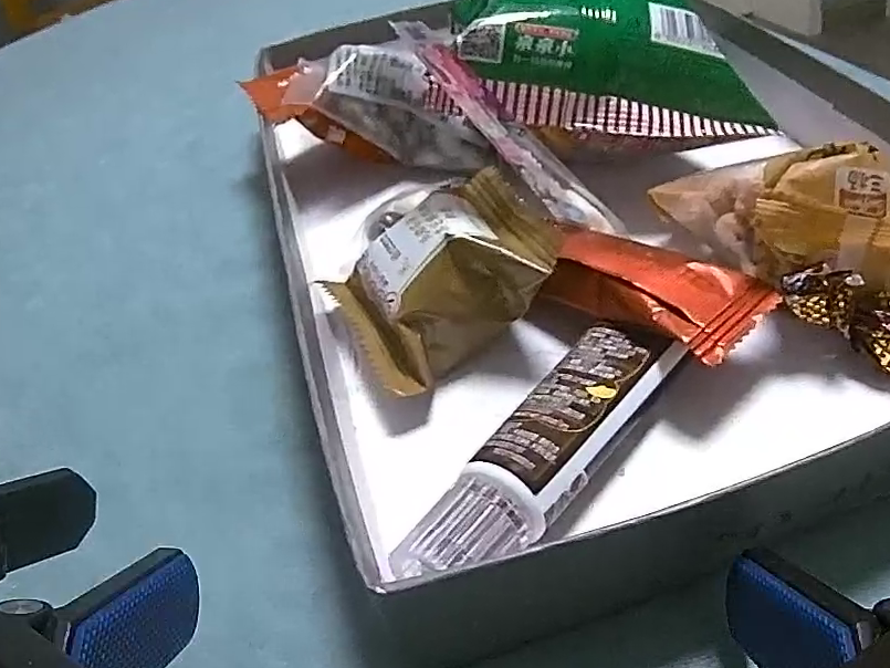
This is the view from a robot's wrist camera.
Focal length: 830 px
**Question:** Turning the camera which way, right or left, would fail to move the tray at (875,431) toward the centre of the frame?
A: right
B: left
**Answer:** B

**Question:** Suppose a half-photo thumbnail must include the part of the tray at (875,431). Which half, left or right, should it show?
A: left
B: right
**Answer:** B

